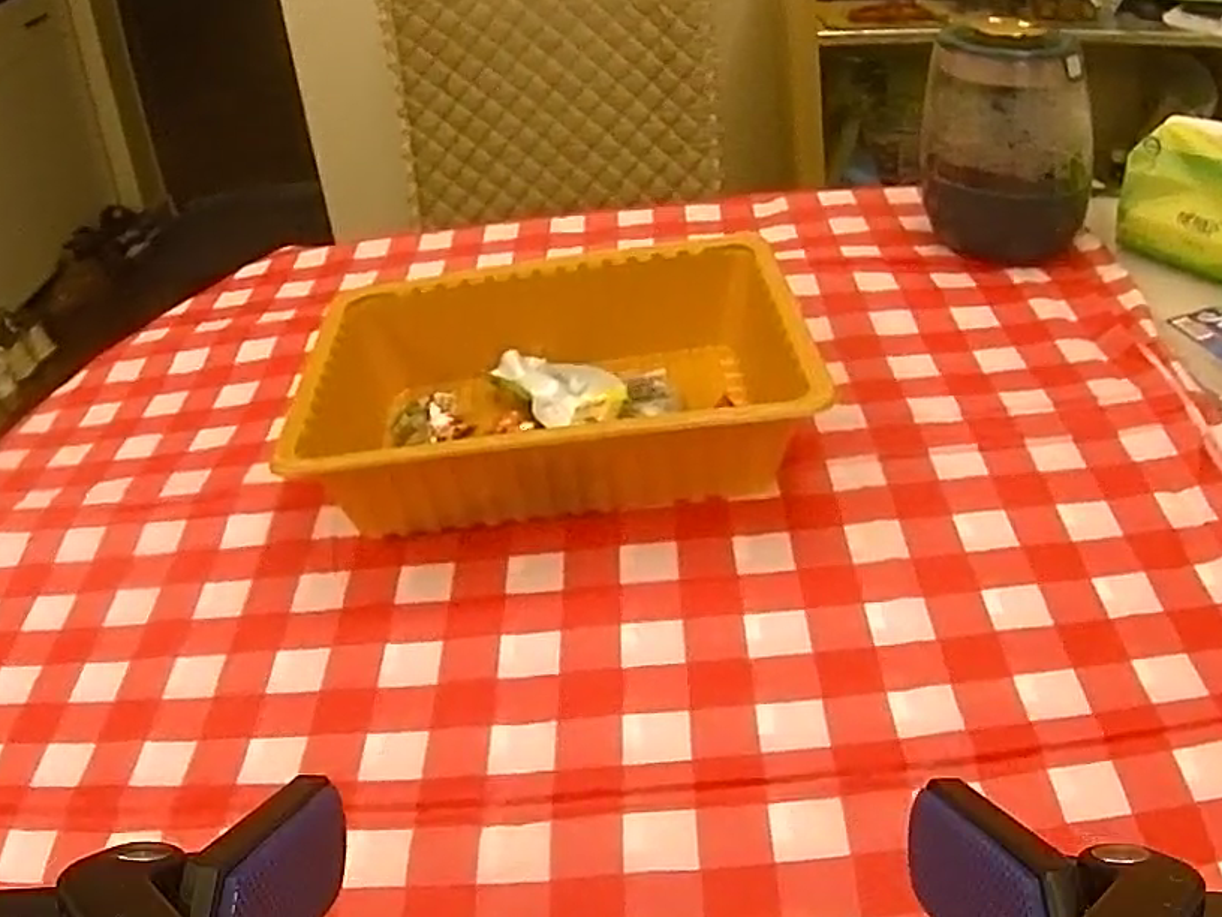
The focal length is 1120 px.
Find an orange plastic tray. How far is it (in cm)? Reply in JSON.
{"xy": [709, 312], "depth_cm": 69.3}
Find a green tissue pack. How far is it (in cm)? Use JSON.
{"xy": [1192, 183], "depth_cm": 72.0}
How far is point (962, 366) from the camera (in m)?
0.657
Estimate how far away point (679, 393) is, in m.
0.633
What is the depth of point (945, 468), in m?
0.577
